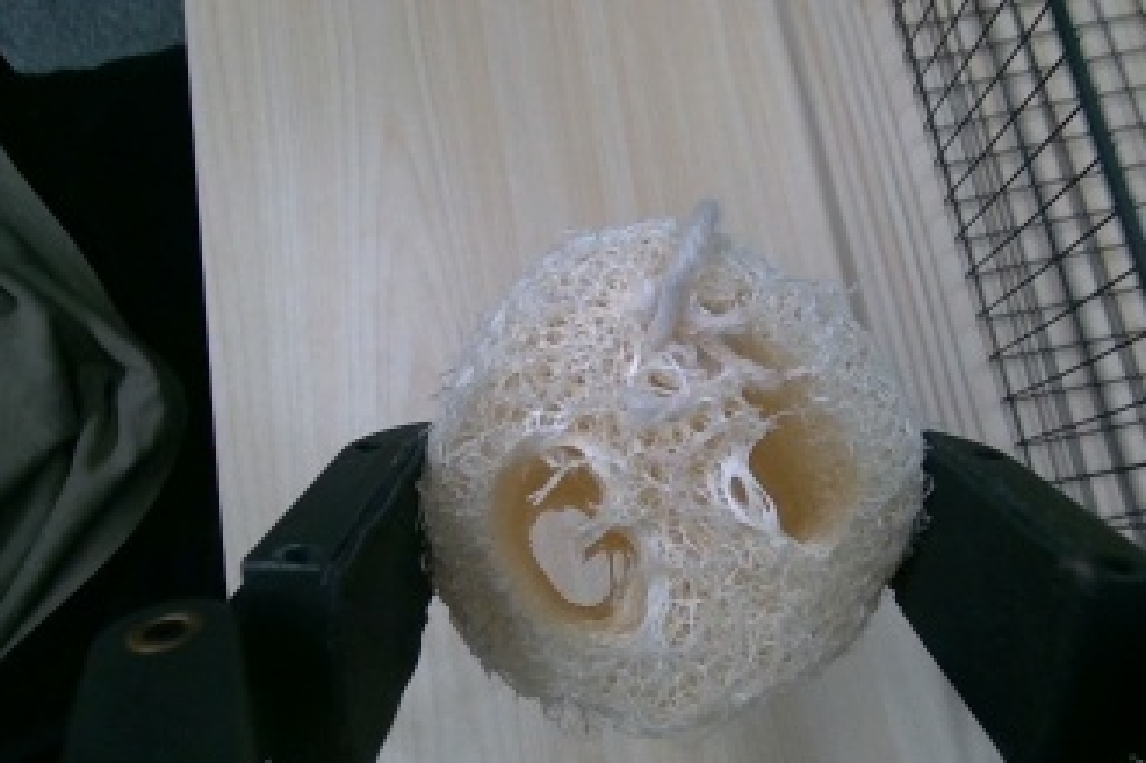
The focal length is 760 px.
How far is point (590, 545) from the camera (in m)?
0.08
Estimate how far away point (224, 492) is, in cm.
24.1
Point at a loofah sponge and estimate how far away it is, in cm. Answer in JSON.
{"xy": [670, 479], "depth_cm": 7.7}
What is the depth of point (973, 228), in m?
0.24
